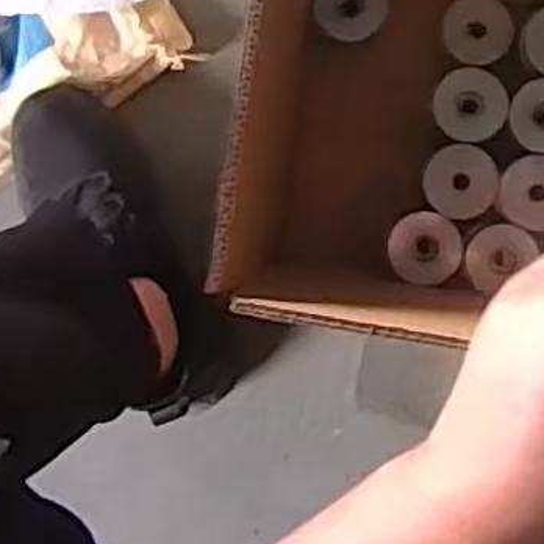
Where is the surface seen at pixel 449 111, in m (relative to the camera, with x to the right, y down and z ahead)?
(0.115, -0.104, 0.597)

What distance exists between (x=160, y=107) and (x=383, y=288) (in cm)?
21.0

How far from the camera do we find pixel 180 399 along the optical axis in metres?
0.606

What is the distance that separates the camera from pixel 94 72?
677mm

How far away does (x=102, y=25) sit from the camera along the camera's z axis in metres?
0.680

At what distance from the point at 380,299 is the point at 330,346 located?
11.4 cm

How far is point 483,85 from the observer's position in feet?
1.952

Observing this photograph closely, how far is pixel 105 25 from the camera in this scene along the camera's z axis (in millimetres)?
681

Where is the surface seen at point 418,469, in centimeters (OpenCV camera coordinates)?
(4.7, 6.3, 30.6)

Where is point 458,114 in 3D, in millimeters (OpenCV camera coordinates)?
(121, -101, 596)

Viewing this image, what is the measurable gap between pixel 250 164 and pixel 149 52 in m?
0.234

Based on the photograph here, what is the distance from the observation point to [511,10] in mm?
627

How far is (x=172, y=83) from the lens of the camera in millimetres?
674

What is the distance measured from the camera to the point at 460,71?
59.6 cm

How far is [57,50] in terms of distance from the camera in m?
0.675
